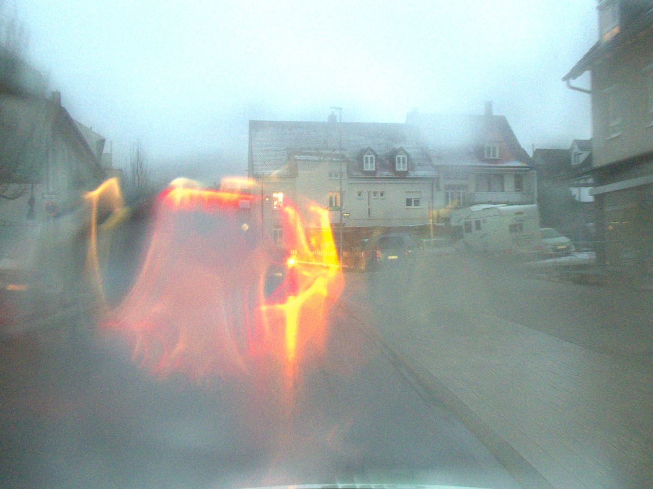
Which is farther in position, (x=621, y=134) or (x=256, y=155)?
(x=256, y=155)

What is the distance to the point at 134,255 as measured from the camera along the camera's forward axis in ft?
105

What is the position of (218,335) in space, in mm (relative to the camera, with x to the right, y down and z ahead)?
(-1773, 1439, 10922)

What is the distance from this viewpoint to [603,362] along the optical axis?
786 cm

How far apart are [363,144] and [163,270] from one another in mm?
30974

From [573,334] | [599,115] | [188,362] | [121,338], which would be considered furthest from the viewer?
[599,115]

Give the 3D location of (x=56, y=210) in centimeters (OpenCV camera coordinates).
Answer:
(-1215, -147, 2986)

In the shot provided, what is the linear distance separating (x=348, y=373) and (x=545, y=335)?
376 cm

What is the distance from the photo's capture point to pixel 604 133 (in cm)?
2195

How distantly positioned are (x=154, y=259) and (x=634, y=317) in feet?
81.3

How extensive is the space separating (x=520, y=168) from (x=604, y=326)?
52269 millimetres

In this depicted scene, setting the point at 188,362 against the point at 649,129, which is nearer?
the point at 188,362

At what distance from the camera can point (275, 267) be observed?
23.3m

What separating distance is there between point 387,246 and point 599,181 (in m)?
13.3

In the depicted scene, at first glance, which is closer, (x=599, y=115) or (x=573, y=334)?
(x=573, y=334)

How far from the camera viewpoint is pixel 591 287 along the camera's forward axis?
61.6 feet

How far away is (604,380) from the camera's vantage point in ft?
22.7

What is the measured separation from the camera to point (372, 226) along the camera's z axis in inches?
2012

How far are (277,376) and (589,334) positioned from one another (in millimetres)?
5201

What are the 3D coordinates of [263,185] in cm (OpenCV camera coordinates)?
(-528, -471, 5538)

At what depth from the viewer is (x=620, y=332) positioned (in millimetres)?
9981

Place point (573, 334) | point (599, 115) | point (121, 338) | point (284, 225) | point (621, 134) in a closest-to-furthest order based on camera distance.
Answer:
1. point (573, 334)
2. point (121, 338)
3. point (621, 134)
4. point (599, 115)
5. point (284, 225)

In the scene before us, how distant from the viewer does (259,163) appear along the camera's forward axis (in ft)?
185
